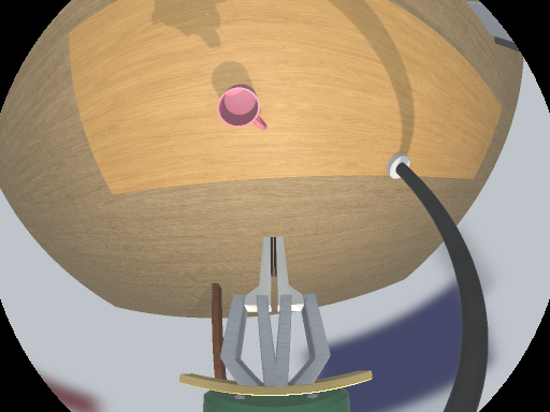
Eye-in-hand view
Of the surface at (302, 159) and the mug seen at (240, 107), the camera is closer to the mug seen at (240, 107).
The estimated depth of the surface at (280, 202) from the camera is 1.38 meters.
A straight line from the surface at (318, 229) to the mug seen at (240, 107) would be 1.50 meters long.
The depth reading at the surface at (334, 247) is 1.98 meters.
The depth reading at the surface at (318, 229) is 1.69 meters.
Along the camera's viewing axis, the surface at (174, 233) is 1.45 meters out.
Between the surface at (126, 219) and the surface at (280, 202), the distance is 1.41 meters.
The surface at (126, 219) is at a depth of 1.25 meters.
